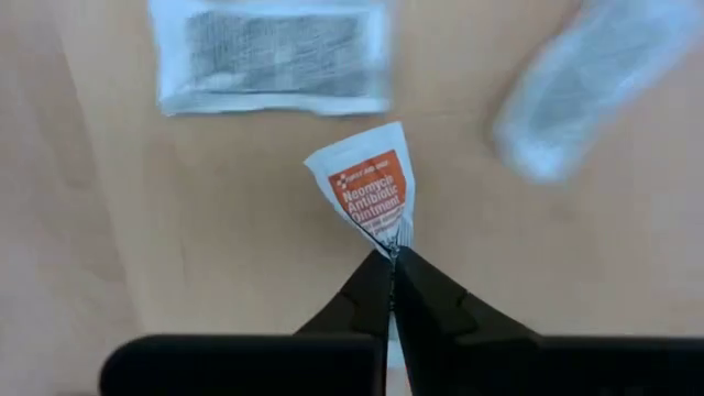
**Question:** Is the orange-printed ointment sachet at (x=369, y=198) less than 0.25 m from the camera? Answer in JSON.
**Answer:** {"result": true}

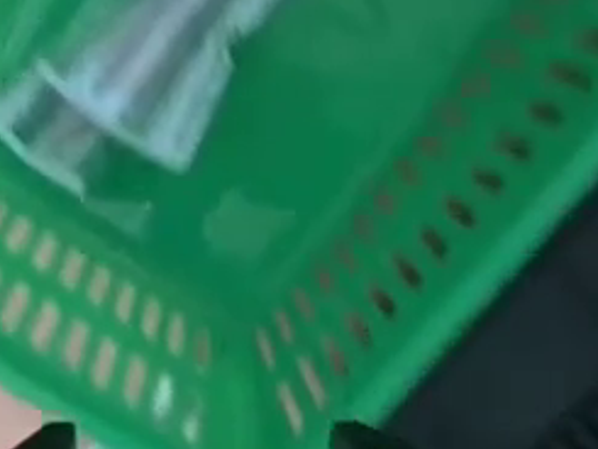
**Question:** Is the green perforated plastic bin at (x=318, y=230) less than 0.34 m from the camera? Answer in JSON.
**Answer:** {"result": true}

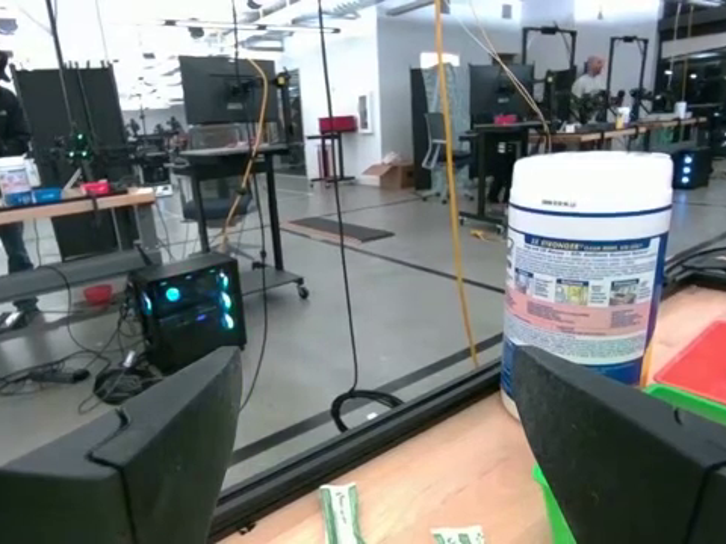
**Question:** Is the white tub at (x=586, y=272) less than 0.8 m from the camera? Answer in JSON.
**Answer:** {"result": true}

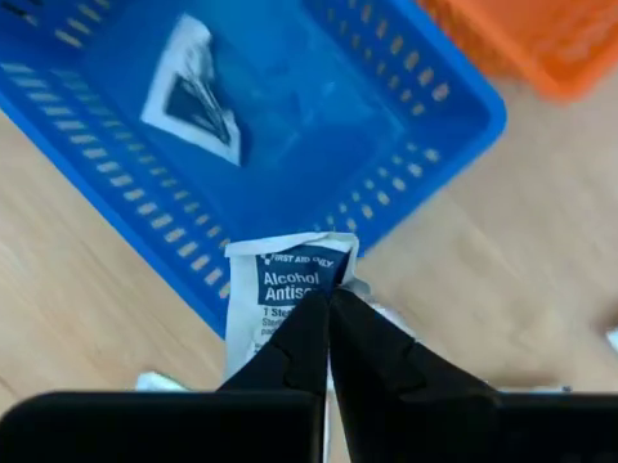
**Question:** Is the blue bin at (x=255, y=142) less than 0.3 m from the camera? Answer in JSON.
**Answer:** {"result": true}

